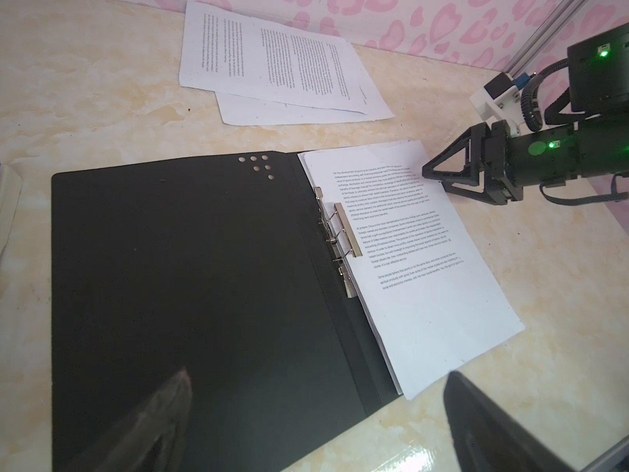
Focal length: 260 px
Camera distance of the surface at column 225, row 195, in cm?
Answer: The camera is 30.7 cm from the surface at column 225, row 195.
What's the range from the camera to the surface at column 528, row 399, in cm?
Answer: Its depth is about 31.3 cm.
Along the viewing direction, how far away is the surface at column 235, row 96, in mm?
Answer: Maybe 387 mm.
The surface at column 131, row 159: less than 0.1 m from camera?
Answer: no
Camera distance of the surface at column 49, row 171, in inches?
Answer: 10.6 in from the camera.
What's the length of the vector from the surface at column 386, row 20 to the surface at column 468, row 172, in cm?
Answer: Estimated: 43.6 cm.
